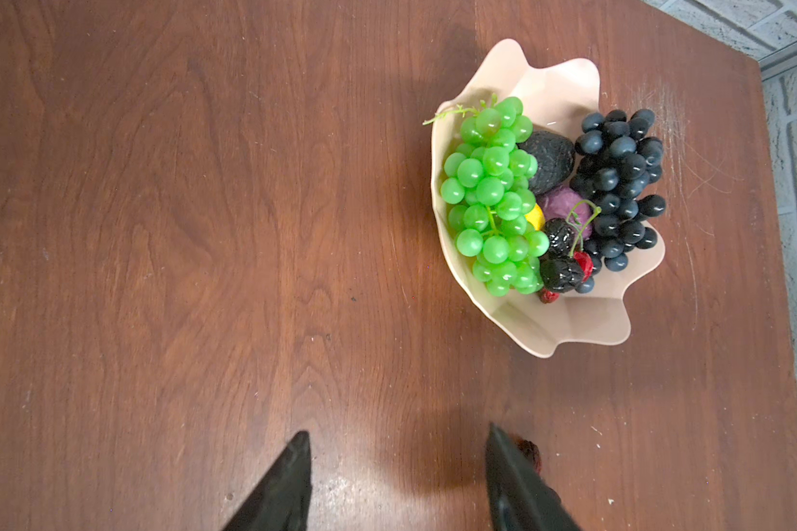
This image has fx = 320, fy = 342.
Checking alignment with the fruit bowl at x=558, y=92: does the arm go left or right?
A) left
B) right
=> B
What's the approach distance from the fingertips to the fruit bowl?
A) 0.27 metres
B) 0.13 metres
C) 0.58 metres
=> A
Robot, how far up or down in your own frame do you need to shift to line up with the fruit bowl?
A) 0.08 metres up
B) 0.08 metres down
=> A
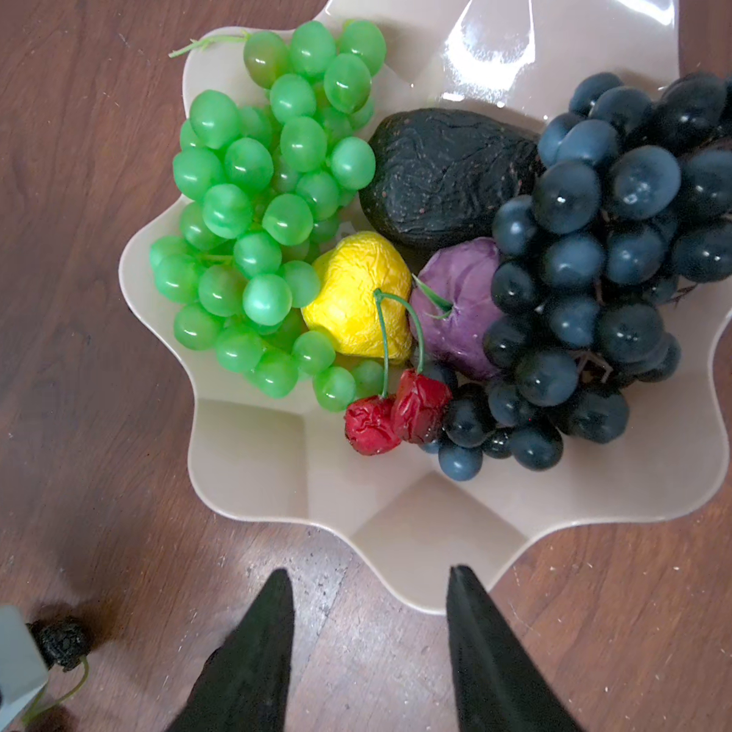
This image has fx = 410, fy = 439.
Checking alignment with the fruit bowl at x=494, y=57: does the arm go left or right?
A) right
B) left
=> A
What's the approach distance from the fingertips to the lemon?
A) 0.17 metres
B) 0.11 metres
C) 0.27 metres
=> B
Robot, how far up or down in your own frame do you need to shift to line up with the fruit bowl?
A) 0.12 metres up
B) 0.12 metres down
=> A
